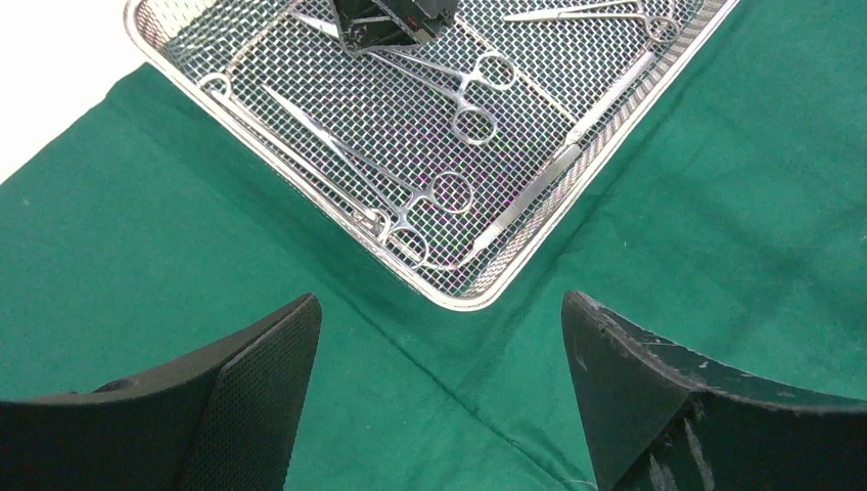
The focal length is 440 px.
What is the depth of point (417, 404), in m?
0.28
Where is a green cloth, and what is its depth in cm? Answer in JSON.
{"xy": [164, 240], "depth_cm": 27.5}
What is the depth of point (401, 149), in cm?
30.1
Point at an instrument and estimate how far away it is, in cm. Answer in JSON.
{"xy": [444, 181], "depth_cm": 30.0}
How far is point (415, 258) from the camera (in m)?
0.29
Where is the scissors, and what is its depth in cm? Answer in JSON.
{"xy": [464, 109], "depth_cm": 31.0}
